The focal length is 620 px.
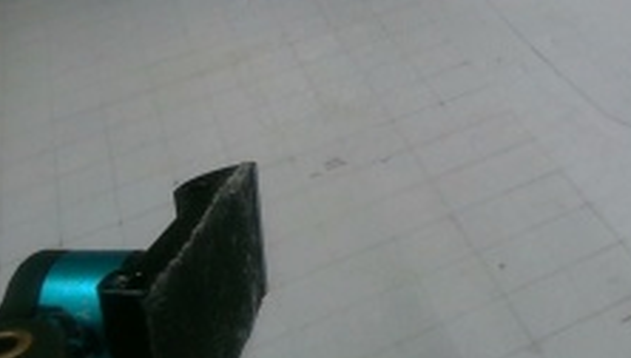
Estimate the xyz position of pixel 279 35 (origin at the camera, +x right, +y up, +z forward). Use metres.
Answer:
(-0.017, 0.075, 0.327)

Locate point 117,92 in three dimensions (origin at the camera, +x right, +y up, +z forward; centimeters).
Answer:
(-9.5, 4.3, 32.0)

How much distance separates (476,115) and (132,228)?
14.9 centimetres

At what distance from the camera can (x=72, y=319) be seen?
0.08 m

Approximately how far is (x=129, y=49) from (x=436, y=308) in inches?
8.88

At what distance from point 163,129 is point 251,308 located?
203 mm

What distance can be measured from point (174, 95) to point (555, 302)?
20.2 centimetres

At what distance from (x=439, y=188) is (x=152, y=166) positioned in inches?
4.93

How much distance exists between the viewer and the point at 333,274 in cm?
22.2

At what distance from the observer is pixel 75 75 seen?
1.104 feet

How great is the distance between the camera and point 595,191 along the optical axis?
22.2 cm

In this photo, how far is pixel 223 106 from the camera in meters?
0.30

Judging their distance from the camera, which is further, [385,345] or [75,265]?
[385,345]

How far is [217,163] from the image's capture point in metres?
0.27

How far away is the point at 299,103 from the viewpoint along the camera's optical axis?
0.29 m

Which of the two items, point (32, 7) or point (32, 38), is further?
point (32, 7)

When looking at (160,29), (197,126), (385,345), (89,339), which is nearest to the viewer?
(89,339)

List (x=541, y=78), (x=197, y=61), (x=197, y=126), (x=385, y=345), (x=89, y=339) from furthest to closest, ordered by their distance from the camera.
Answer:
(x=197, y=61), (x=197, y=126), (x=541, y=78), (x=385, y=345), (x=89, y=339)

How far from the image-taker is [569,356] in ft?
0.60

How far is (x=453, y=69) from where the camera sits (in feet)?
0.93

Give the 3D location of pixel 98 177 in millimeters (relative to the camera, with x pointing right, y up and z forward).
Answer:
(-92, 1, 280)

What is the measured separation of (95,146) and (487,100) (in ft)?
0.58

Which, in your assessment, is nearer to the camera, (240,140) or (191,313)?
(191,313)
